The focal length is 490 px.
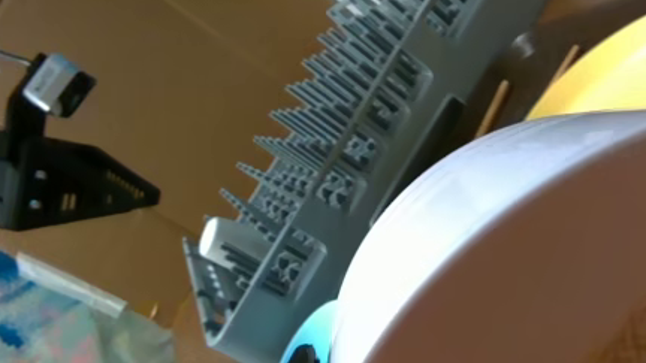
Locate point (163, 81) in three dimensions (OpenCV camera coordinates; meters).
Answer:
(-0.323, -0.202, 0.995)

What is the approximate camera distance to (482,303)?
0.13 meters

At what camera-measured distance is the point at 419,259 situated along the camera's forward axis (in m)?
0.08

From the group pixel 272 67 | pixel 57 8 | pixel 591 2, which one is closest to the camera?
pixel 591 2

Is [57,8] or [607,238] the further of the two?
[57,8]

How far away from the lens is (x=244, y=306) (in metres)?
0.42

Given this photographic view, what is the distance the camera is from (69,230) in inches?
37.77

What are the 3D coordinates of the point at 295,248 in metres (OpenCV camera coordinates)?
(-0.025, 0.061, 0.437)

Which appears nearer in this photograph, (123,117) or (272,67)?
(123,117)

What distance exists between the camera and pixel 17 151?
33.9 centimetres

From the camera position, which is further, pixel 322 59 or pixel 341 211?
pixel 322 59

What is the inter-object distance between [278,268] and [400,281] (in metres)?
0.36

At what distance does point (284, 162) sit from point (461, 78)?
43.5 centimetres

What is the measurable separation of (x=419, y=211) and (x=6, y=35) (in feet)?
3.39

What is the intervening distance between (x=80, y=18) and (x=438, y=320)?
1.01 meters

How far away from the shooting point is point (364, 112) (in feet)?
1.45

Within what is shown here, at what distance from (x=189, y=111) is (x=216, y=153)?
0.336 ft

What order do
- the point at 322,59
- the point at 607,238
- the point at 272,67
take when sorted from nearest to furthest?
the point at 607,238 < the point at 322,59 < the point at 272,67

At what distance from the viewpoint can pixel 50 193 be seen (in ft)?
1.14

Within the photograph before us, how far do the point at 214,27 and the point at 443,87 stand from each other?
693 mm

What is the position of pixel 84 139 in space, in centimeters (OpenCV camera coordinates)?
(-46.8, -8.1, 95.5)

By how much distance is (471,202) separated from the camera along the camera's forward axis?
7.9 centimetres

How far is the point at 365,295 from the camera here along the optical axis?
9.0 centimetres
